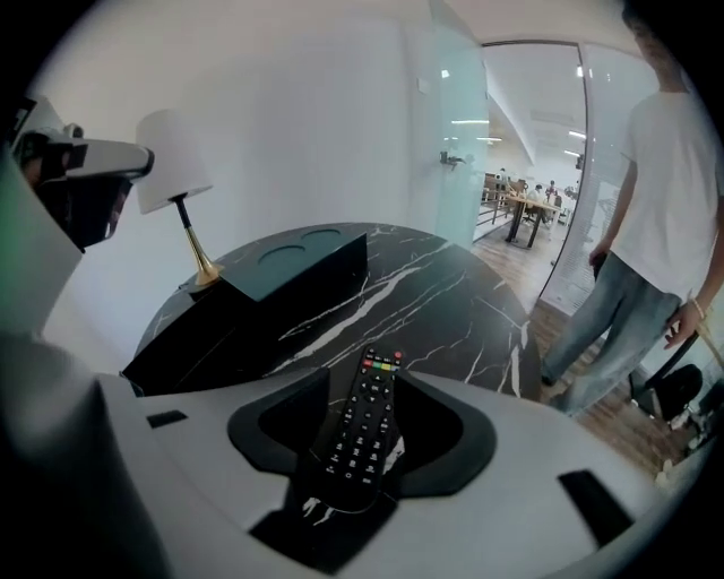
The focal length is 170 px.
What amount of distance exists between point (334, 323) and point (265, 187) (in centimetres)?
57.4

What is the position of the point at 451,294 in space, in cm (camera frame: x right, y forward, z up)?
(14.8, 26.5, -1.1)

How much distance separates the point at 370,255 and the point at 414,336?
0.239 m

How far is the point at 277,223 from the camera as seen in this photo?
0.588 m

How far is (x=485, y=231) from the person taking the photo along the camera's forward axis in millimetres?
2437

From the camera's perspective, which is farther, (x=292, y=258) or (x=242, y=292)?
(x=292, y=258)

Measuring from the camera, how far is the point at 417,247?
16.68 inches

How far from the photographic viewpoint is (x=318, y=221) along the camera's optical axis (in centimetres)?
68.0

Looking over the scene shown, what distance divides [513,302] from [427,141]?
106.7 cm

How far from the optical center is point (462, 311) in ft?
0.762

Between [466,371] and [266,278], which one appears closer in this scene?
[466,371]

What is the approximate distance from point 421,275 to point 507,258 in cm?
242.9

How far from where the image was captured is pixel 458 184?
3.209 feet

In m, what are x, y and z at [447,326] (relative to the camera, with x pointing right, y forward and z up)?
(0.113, 0.213, -0.052)

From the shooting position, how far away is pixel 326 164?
59.0 centimetres

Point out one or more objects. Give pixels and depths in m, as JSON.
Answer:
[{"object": "black remote control", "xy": [364, 430], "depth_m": 0.117}, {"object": "container", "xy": [300, 267], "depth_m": 0.224}]

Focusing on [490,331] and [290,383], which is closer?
[290,383]

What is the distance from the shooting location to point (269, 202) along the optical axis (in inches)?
21.17
